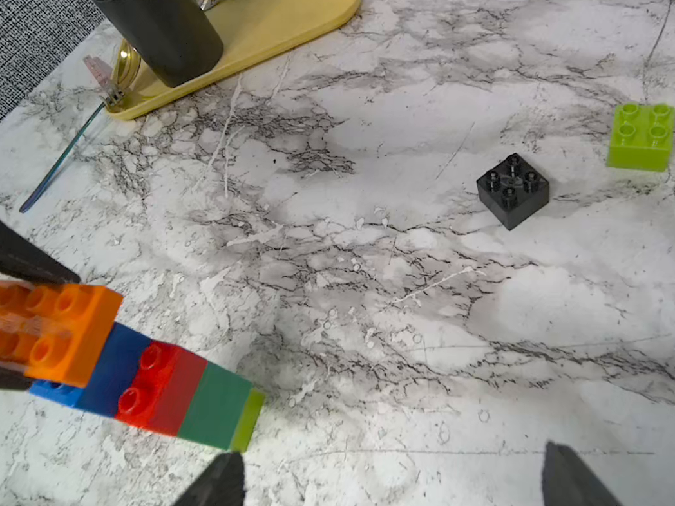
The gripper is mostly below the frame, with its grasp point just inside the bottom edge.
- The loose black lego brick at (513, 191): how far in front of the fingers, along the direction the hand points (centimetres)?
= 18.1
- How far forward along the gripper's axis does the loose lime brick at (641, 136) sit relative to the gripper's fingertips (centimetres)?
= 19.2
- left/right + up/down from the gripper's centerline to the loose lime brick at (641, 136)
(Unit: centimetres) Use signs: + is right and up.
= (+14.7, +2.1)
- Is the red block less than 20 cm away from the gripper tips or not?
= Yes.
